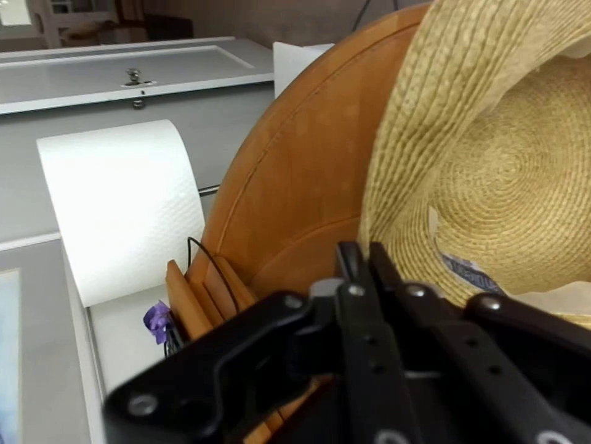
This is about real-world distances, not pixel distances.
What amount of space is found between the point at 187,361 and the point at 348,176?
54.1 centimetres

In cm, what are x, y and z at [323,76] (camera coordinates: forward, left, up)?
(53.8, -3.3, 17.2)

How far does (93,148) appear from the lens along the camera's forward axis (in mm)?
740

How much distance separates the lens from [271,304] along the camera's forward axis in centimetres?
11.9

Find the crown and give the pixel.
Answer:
[519,167]

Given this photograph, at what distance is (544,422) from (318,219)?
0.554m

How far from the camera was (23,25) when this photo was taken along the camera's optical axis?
16.576 ft

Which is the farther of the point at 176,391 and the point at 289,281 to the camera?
the point at 289,281

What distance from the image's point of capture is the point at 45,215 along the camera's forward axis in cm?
116.3

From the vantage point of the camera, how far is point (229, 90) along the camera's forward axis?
2378mm

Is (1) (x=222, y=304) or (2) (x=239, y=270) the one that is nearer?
(1) (x=222, y=304)

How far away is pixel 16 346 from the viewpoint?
774 millimetres

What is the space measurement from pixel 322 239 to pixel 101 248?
0.360 metres

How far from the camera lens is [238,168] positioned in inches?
21.20

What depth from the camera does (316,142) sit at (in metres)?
0.571

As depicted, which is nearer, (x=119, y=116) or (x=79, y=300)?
(x=79, y=300)

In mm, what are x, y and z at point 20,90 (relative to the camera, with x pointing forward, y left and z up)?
(1964, 1225, 583)

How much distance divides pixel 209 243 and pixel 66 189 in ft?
0.964
